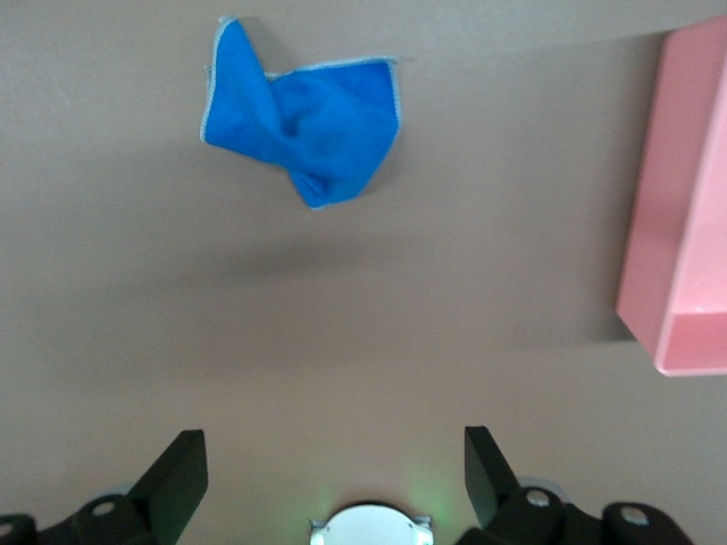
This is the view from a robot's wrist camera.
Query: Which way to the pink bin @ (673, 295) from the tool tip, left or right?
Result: right
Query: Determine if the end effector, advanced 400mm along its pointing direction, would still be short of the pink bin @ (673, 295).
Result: no
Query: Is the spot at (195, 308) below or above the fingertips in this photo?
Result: above
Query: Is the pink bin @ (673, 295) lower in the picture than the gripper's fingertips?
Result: no
